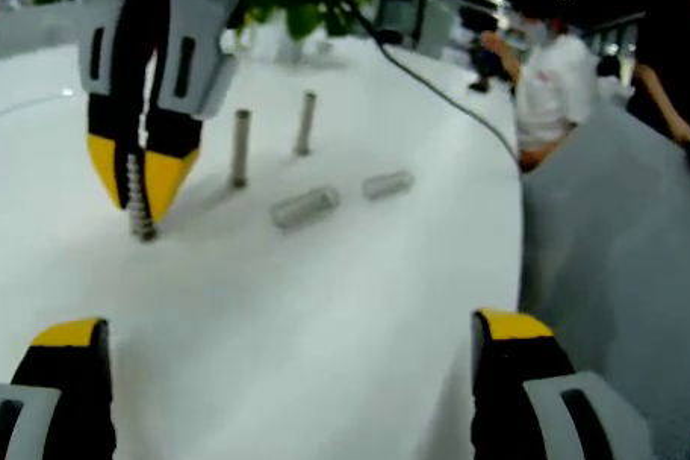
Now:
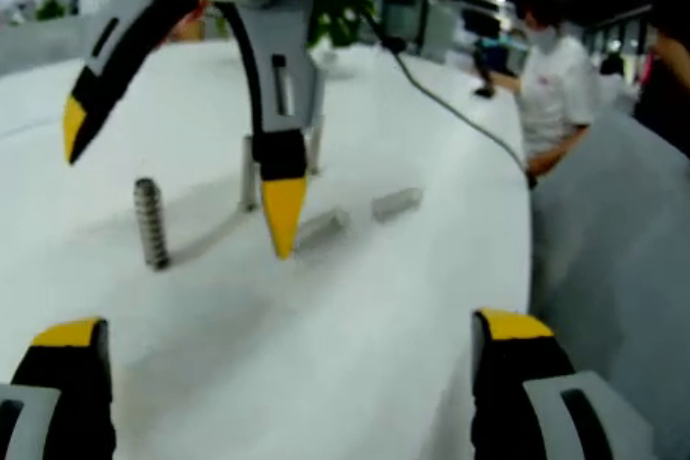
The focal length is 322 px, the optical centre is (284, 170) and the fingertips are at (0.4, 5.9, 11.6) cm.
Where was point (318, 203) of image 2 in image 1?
[308, 182]
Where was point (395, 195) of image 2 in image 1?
[387, 177]
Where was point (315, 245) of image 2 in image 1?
[305, 224]
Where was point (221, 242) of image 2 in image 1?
[209, 218]
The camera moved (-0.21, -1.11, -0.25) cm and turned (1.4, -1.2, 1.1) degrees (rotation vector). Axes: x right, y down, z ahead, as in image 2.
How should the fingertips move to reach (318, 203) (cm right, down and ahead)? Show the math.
In image 1: (308, 182)
Lens distortion: small
Corrected for the turn = (308, 182) rotated by (-1.4, 1.2, -1.1) degrees = (315, 189)
Shift in y = 189 - 203 = -14 px
Pixels from centre = 189 - 170 = 19 px
Depth = (focal length * move down - pixels from centre * move ahead) / shift = (322 * (-1.11) - 19 * (-0.25)) / (-14) = (-357.42 - (-4.75)) / (-14) = -352.67 / (-14) = 25.2 cm
Right of the camera = (x - centre x) * depth / focal length = (318 - 284) * 25.2 / 322 = 2.7 cm
Down from the camera = (y - centre y) * depth / focal length = (203 - 170) * 25.2 / 322 = 2.6 cm
From the fingertips = (right, down, depth) - fingertips = (2.7, 2.6, 25.2) - (0.4, 5.9, 11.6) = (2.3, -3.3, 13.6) cm
Would closing now pinch that exact spot? no
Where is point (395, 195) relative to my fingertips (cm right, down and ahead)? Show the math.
In image 1: (387, 177)
Lens distortion: too large to triangulate
Depth: about 25.9 cm
Right of the camera: about 9.3 cm
Down from the camera: about 2.1 cm
From the fingertips = (right, down, depth) - fingertips = (9.3, 2.1, 25.9) - (0.4, 5.9, 11.6) = (8.9, -3.8, 14.3) cm
Would closing now pinch that exact spot? no
